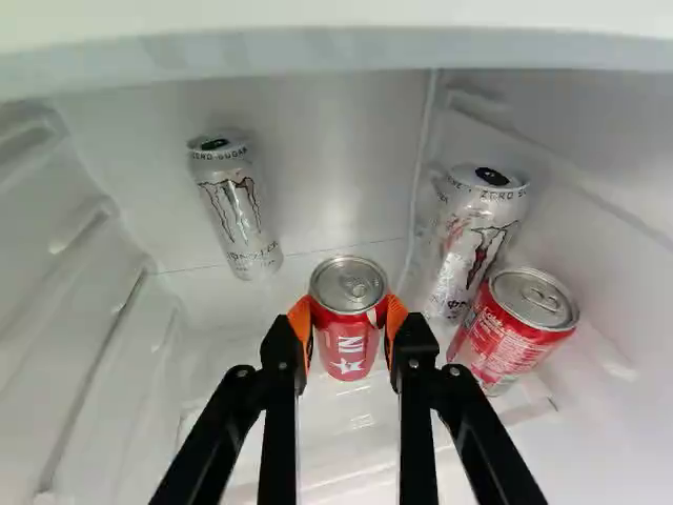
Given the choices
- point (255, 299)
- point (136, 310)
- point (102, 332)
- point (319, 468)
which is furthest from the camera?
point (255, 299)

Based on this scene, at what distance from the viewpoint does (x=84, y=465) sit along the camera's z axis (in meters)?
0.20

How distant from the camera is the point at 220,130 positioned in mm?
246

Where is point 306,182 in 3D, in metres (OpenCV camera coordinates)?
(-0.048, -0.095, 0.299)

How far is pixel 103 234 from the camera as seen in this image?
0.843 ft

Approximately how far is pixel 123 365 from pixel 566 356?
41.1cm

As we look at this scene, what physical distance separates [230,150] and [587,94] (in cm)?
25.1

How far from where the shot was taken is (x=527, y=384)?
21.5 centimetres

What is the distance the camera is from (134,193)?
0.878 ft

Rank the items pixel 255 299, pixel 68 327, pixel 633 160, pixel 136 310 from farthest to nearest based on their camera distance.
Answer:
pixel 255 299 → pixel 136 310 → pixel 68 327 → pixel 633 160

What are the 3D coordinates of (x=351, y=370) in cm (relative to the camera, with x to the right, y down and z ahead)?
(0.4, 7.5, 17.4)

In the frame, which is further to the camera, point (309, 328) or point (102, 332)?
point (102, 332)

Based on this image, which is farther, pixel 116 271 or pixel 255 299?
pixel 255 299

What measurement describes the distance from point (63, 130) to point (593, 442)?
0.51m

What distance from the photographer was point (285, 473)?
83 millimetres

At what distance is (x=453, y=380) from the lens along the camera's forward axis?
11.9cm

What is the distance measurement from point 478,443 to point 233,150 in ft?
0.82

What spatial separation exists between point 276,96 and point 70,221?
222 mm

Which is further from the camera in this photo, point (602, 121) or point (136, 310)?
point (136, 310)

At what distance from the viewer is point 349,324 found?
0.15m

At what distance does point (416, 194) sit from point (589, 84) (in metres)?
0.21

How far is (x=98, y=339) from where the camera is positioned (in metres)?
0.24

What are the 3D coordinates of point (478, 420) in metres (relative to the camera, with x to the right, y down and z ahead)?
(0.053, 0.063, 0.099)
